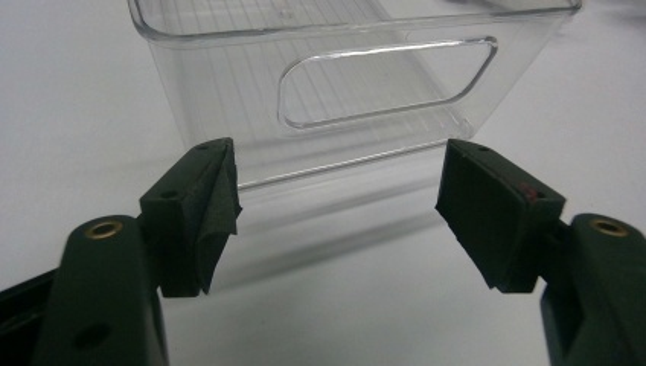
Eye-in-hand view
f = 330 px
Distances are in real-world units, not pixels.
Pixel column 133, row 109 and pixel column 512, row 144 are 21 cm apart.
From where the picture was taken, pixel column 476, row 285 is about 15 cm away.
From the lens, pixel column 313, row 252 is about 14 cm away.
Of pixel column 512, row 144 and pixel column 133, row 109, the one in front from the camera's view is pixel column 133, row 109.
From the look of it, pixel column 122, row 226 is 7 cm from the camera.
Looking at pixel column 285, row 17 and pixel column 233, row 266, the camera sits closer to pixel column 233, row 266.
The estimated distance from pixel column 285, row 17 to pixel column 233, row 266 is 18 cm.
